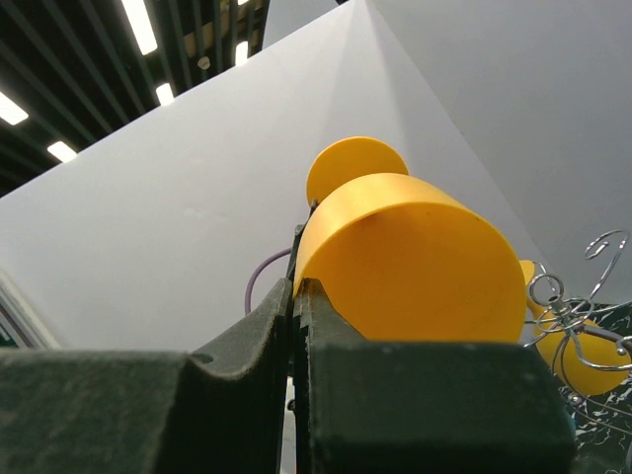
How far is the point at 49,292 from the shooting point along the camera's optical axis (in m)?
0.765

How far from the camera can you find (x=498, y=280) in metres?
0.155

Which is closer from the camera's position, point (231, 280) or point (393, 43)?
point (231, 280)

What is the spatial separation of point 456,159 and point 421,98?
176mm

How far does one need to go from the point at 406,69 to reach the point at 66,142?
2.621 m

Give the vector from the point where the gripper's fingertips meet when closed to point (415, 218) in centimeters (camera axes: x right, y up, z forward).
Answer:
(5.3, 2.7, 2.9)

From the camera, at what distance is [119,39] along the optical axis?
7.379 feet

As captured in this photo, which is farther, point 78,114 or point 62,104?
point 78,114

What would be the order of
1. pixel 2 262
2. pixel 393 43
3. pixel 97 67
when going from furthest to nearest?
pixel 97 67 > pixel 393 43 > pixel 2 262

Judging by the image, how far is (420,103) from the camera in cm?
95.8

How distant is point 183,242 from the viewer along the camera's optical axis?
822 mm

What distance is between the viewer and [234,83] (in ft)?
2.842

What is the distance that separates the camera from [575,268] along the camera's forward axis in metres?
0.931

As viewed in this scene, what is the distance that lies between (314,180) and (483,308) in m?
0.155

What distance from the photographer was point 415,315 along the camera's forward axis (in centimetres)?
17.9

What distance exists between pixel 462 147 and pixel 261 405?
1011 millimetres

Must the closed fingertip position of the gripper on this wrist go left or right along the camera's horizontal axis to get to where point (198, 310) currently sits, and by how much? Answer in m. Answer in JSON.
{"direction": "left", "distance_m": 0.240}

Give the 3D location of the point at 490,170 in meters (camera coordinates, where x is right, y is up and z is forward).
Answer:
(0.440, 0.178, 0.979)

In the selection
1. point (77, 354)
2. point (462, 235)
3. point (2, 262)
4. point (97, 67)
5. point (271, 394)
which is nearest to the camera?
point (77, 354)

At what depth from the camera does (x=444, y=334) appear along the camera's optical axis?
16.8cm

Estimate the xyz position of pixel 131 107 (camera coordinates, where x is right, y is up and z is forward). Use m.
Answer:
(-1.369, 0.988, 2.852)

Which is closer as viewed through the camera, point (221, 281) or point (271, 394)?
point (271, 394)

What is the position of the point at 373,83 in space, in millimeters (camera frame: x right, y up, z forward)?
(138, 381, 937)

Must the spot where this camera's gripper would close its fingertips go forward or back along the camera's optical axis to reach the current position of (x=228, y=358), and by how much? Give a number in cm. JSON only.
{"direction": "back", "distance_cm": 7.8}

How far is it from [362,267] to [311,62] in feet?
2.757

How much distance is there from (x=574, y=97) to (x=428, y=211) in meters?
0.727

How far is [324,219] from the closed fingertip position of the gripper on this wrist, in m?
0.028
